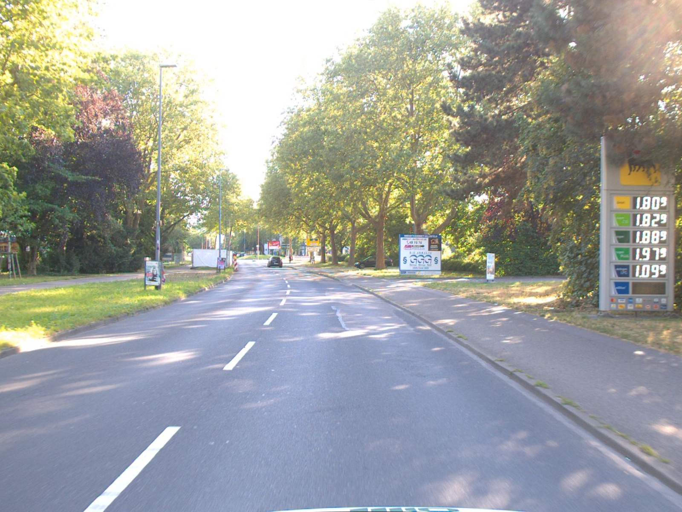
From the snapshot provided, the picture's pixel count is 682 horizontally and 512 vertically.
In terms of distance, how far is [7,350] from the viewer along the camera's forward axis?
36.7 feet

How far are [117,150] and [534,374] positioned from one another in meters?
38.3

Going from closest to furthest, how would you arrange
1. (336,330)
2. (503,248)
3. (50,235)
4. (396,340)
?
(396,340), (336,330), (503,248), (50,235)

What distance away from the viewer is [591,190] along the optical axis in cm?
1768

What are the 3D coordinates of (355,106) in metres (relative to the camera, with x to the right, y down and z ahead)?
(1.05, -9.94, 47.95)

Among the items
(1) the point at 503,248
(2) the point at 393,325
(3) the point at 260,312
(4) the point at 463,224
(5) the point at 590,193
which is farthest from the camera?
(4) the point at 463,224

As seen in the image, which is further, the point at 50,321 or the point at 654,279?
the point at 654,279

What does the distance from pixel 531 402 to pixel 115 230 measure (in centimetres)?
4506

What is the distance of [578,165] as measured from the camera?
19.6 metres

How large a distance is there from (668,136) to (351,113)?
36539mm

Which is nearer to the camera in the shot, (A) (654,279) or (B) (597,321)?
(B) (597,321)

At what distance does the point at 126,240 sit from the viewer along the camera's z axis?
57.0 meters

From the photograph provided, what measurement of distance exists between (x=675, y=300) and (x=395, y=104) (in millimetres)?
33403

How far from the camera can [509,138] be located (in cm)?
2458

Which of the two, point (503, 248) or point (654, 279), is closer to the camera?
point (654, 279)

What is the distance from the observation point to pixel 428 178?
1745 inches

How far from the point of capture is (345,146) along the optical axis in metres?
48.9

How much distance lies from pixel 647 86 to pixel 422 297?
15234mm

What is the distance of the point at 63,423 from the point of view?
6400 millimetres

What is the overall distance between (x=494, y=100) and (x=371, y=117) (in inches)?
954

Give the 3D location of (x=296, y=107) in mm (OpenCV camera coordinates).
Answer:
(-4363, -13978, 68243)

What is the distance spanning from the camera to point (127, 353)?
1104 cm

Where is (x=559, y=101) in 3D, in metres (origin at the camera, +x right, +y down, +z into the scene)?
(4.56, -3.06, 14.18)
